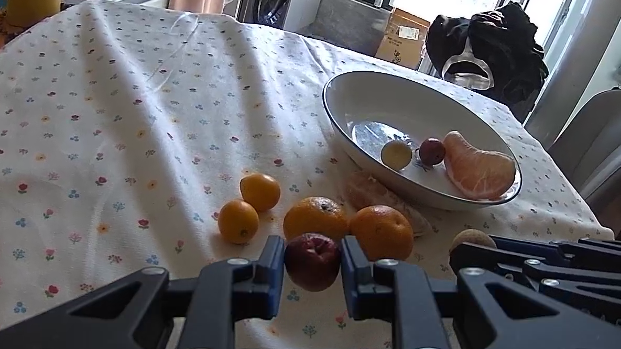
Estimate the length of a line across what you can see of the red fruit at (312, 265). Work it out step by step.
True size ≈ 2.1 cm
Edge pixels: (312, 233), (312, 291)
Apparent size = 291 − 233 = 58 px
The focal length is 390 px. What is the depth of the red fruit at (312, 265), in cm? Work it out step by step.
Depth = focal length × true size / apparent size = 390 × 2.1 / 58 = 14.1 cm
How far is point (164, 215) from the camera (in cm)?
22.5
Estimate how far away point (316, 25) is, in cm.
287.2
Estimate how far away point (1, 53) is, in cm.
28.8
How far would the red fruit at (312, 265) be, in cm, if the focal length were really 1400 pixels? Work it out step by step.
Depth = focal length × true size / apparent size = 1400 × 2.1 / 58 = 50.7 cm
